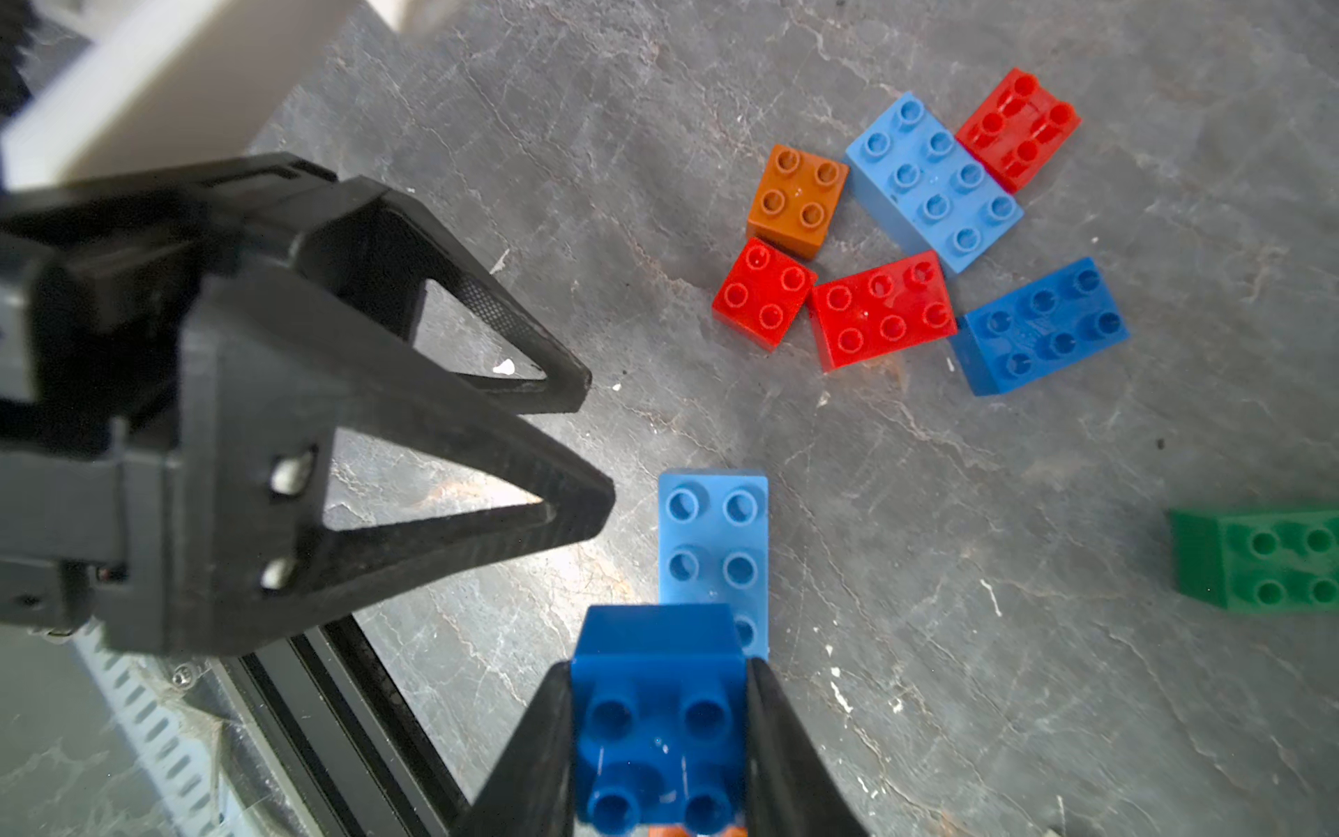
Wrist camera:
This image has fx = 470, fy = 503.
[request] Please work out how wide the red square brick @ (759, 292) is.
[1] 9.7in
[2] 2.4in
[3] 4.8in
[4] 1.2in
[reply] [4]
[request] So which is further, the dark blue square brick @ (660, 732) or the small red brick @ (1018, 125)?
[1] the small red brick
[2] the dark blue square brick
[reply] [1]
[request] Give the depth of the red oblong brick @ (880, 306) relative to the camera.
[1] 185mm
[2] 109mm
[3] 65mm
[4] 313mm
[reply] [1]
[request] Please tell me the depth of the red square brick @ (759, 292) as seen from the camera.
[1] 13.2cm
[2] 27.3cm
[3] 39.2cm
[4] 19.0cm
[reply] [4]
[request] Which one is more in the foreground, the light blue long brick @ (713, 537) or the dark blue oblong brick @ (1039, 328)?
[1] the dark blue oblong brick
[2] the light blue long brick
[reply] [2]
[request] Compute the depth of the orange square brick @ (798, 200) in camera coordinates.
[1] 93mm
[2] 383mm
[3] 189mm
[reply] [3]
